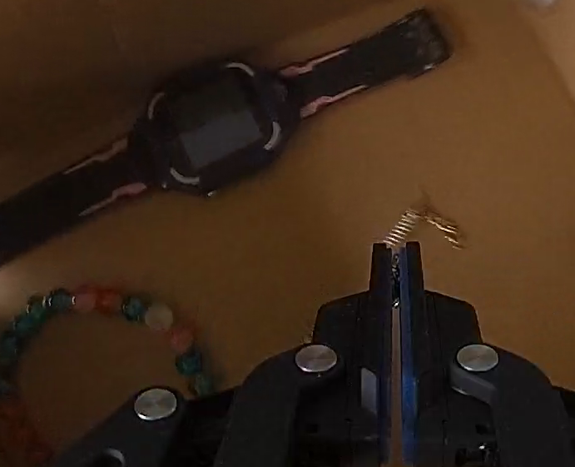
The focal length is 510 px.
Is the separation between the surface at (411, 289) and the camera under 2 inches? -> no
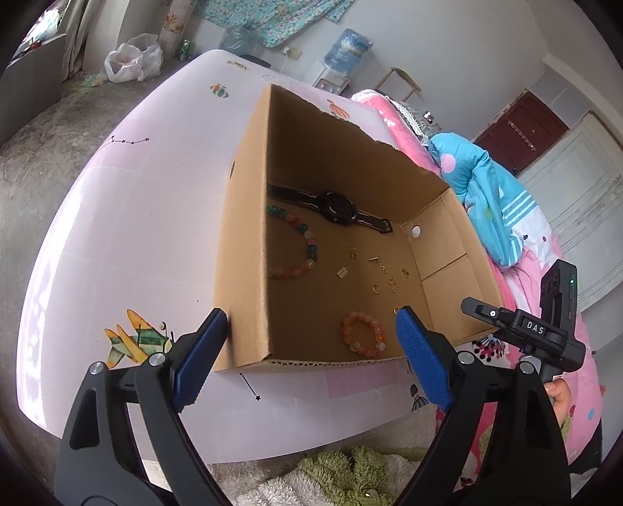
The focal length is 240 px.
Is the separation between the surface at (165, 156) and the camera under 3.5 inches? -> no
